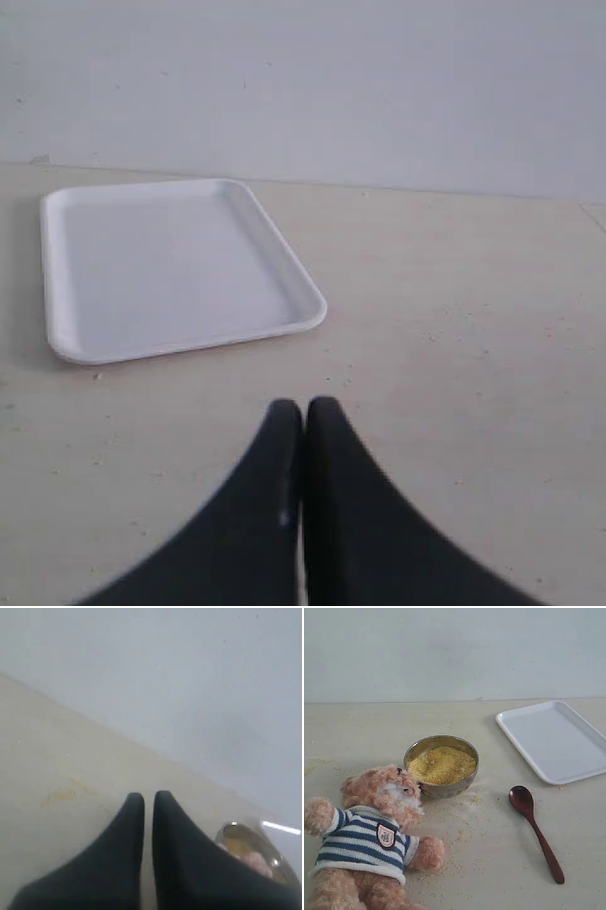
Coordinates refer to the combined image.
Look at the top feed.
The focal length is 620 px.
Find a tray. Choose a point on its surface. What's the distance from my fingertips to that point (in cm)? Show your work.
Where the fingertips would meet: at (305, 442), depth ≈ 12.0 cm
Tray: at (165, 268), depth ≈ 51.2 cm
Ahead = object depth - fingertip depth = 51.2 - 12.0 = 39.2 cm
Right of the fingertips ≈ -11.7 cm
Down from the fingertips ≈ -4.0 cm
Straight-line distance = sqrt(ahead^2 + right^2 + down^2) = sqrt(39.2^2 + (-11.7)^2 + (-4.0)^2) = 41.1 cm
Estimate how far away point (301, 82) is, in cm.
62.2
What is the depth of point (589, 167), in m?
0.685
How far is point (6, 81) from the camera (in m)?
0.610
